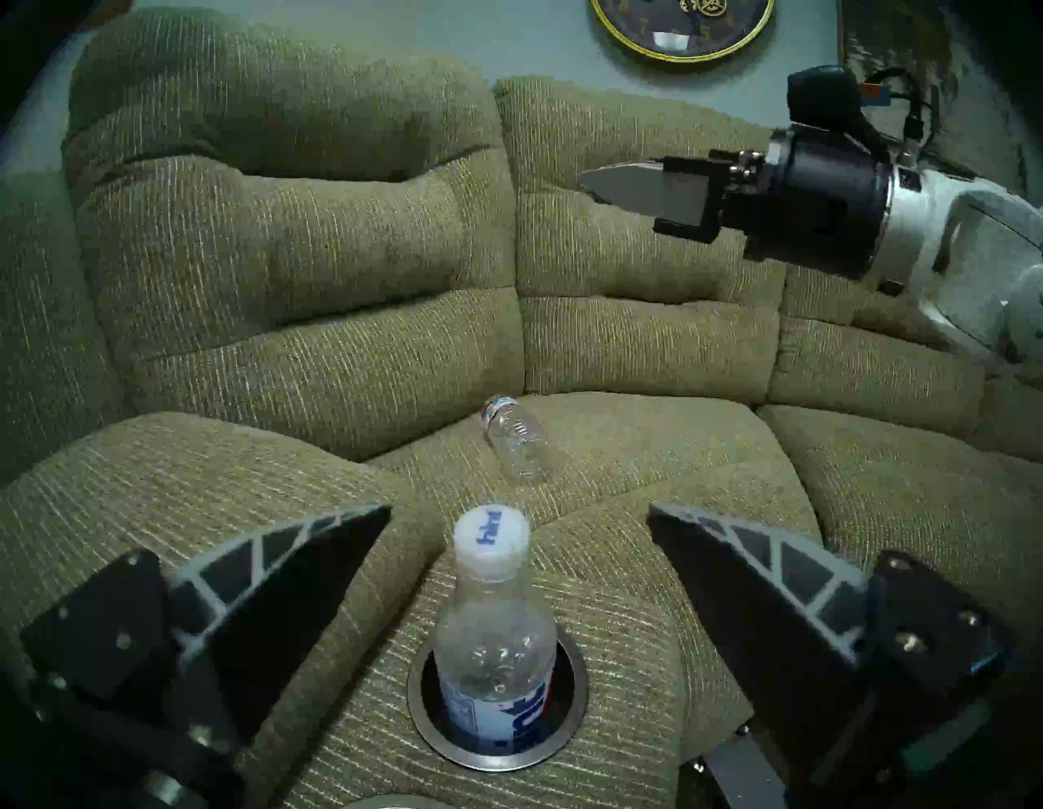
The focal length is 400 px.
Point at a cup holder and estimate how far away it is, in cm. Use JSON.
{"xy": [573, 728], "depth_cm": 19.8}
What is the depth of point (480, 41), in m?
1.21
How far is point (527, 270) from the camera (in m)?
0.78
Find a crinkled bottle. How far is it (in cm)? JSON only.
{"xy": [517, 437], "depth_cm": 55.7}
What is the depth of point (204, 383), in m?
0.41
